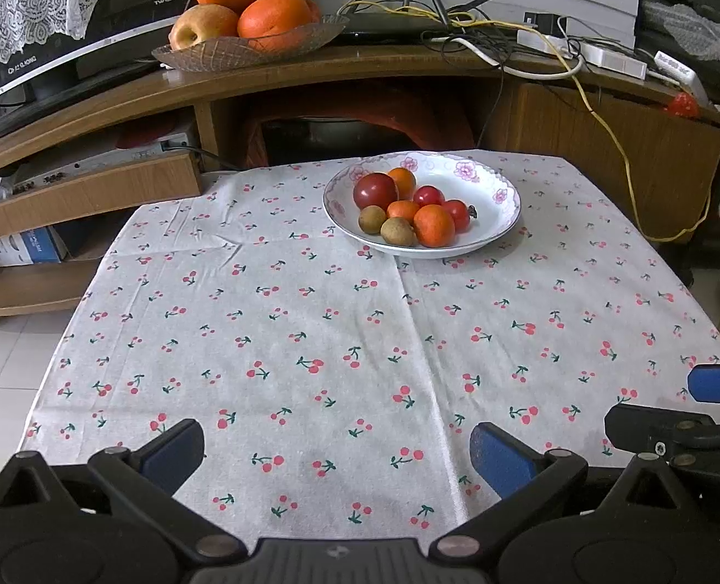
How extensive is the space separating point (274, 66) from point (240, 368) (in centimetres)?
33.6

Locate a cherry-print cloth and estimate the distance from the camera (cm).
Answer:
[333,332], 29.3 cm

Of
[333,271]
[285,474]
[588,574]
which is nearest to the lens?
[588,574]

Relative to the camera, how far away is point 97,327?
0.979 feet

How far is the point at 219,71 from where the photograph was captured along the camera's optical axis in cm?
41.2

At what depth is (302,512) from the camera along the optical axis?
7.61 inches

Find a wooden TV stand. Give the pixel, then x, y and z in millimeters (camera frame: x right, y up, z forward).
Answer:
[81,120], at (-320, 212, 369)

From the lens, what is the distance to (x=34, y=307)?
1.776 ft

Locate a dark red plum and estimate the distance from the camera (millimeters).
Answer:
(374, 190), 363 millimeters

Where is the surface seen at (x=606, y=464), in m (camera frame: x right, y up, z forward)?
(0.151, -0.099, 0.198)

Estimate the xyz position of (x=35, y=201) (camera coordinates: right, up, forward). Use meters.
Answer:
(-0.450, 0.141, 0.431)

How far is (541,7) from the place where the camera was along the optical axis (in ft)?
2.067

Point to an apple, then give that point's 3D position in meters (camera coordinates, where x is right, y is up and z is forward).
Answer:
(203, 27), at (-0.165, 0.298, 0.359)

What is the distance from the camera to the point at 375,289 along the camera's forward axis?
0.324m

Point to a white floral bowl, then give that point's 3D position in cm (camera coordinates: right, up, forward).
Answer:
(495, 201), at (13.3, 9.0, 38.0)

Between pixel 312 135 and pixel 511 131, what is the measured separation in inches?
11.19

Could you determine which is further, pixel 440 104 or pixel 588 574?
pixel 440 104

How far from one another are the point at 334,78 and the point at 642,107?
45.2 cm

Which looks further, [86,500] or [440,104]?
[440,104]

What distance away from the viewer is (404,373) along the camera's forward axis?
0.263m

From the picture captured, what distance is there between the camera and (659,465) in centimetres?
7.2

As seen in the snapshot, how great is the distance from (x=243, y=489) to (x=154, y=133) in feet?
1.526
